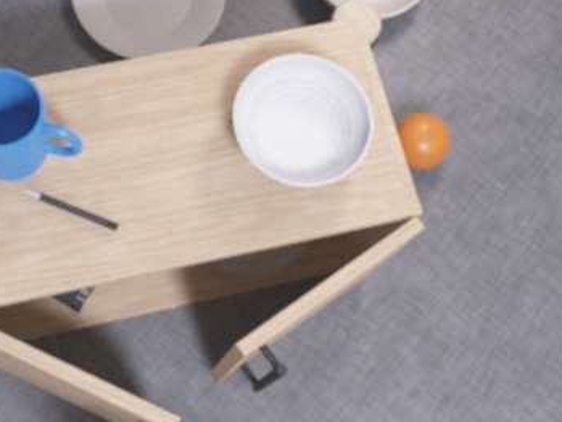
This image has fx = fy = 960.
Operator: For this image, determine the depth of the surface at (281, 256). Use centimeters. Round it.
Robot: around 113 centimeters
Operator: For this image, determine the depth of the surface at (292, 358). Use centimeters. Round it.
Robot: around 112 centimeters
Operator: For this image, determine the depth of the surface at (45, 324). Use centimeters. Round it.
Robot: around 107 centimeters
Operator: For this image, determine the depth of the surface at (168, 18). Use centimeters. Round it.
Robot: around 121 centimeters
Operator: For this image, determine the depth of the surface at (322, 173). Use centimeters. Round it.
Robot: around 93 centimeters
